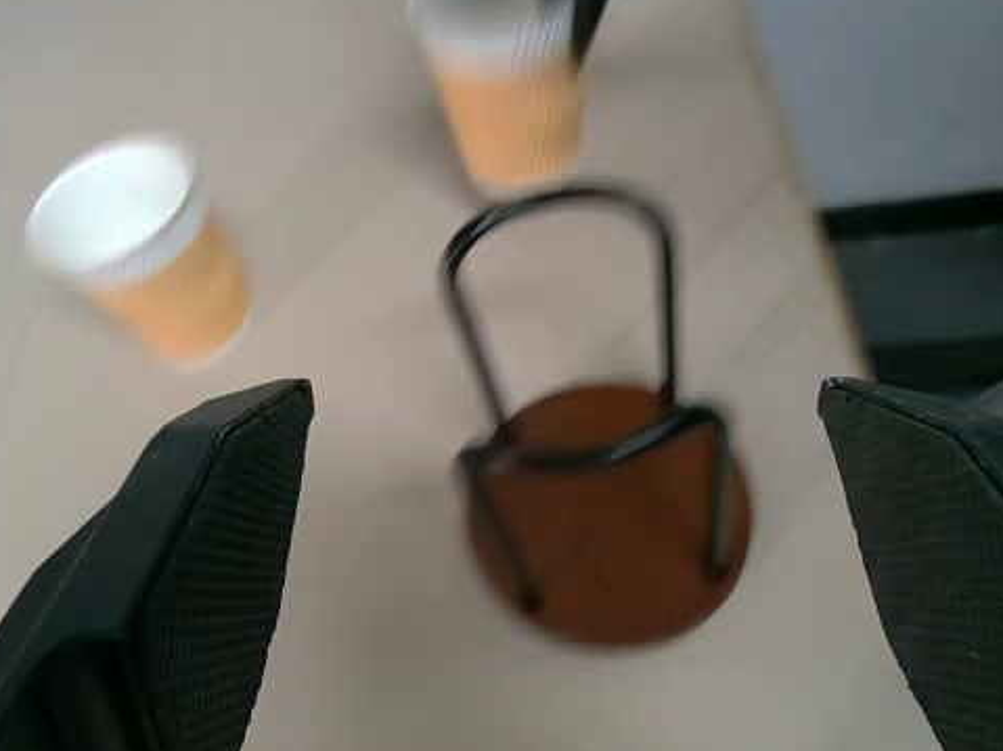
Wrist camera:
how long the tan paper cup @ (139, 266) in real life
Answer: About 10.1cm
